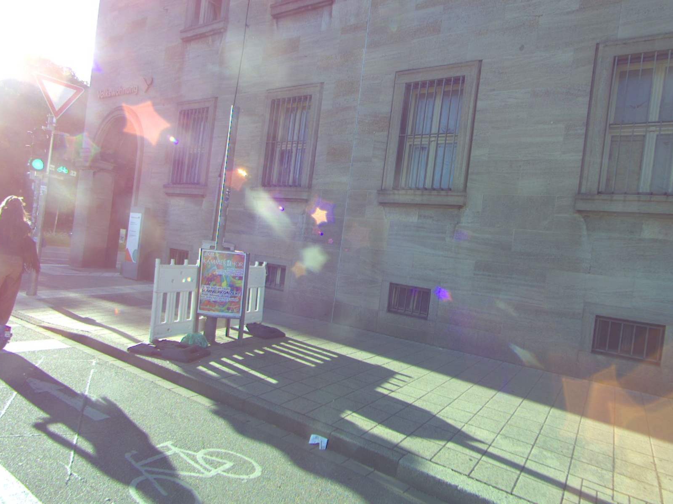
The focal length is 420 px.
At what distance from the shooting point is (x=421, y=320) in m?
7.19

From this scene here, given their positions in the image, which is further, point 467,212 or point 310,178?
point 310,178

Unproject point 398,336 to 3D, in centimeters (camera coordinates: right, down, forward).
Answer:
(114, 147, 741)

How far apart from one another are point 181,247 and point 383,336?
635 cm

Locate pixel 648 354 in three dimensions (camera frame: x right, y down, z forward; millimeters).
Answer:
(4295, 1361, 5427)

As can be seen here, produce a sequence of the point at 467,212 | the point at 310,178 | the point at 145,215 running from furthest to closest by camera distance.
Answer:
1. the point at 145,215
2. the point at 310,178
3. the point at 467,212

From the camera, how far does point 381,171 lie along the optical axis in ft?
25.8

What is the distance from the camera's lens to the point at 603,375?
18.3 ft

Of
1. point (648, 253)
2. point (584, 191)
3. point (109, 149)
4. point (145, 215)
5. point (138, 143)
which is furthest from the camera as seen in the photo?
point (138, 143)

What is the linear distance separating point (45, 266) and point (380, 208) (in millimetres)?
5163

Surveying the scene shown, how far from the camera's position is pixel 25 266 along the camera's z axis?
5259 mm

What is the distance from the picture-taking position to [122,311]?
784 centimetres

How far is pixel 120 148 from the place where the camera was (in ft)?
48.1

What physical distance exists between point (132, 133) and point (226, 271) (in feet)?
38.4

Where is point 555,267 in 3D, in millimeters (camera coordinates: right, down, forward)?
(3297, 223, 6043)

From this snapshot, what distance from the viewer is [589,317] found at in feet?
18.8

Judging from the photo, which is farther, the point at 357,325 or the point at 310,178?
the point at 310,178

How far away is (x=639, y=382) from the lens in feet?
17.5

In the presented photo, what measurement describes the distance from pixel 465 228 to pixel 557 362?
2439mm

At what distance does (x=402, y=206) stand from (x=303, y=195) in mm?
2319

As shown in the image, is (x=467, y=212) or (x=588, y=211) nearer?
(x=588, y=211)

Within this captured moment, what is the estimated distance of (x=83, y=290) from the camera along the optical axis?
9779 mm

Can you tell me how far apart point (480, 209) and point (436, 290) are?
1.52 metres
